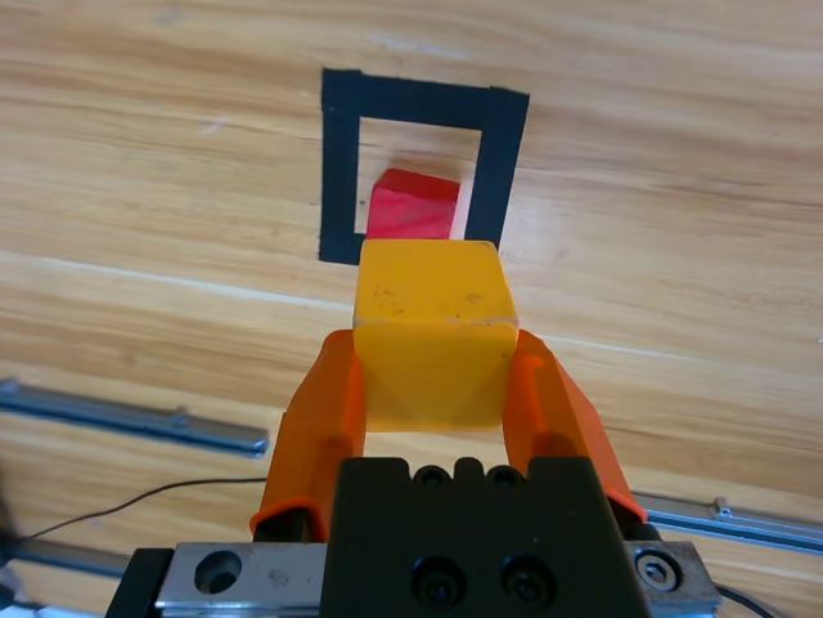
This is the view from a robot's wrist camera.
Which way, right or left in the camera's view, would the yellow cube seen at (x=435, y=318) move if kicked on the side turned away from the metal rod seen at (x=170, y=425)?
left

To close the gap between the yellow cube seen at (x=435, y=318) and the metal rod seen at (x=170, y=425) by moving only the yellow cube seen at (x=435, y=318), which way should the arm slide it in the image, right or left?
left

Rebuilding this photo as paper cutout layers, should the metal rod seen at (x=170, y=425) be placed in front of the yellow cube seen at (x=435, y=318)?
no

